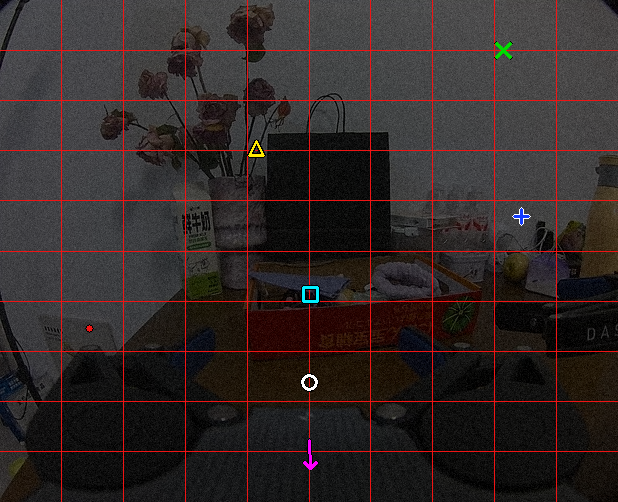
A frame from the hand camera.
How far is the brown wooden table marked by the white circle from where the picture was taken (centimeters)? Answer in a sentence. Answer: The distance between the lens and the brown wooden table marked by the white circle is 30.5 cm.
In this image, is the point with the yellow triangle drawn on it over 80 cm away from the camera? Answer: no
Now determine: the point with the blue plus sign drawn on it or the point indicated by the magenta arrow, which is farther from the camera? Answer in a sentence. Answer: Given the point with the blue plus sign drawn on it and the point indicated by the magenta arrow, the farther one from the lens is the point with the blue plus sign drawn on it.
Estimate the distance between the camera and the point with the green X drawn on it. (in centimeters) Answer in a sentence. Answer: The point with the green X drawn on it lies at roughly 57.2 cm from the camera.
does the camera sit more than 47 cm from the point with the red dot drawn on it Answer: yes
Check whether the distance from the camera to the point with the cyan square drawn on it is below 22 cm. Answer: no
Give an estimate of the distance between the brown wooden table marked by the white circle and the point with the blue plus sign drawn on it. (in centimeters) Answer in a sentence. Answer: Measured in 3D, the distance from the brown wooden table marked by the white circle to the point with the blue plus sign drawn on it is 81.2 cm.
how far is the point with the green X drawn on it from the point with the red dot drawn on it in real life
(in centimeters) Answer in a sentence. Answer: The point with the red dot drawn on it and the point with the green X drawn on it are 164.9 cm apart.
